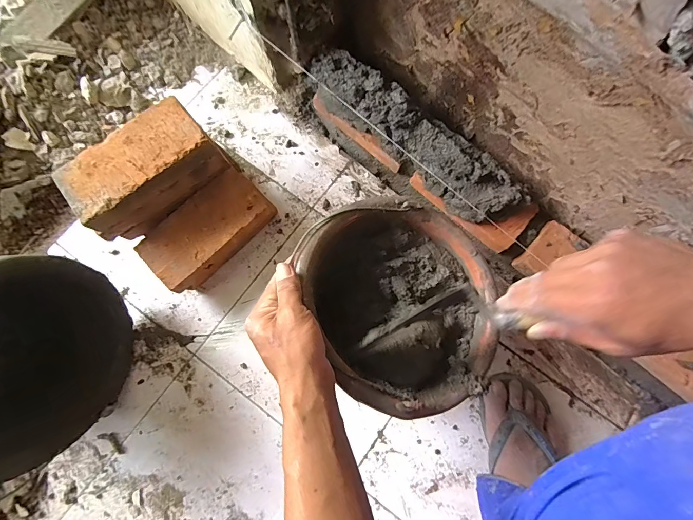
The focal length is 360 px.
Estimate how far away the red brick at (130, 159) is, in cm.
50.1
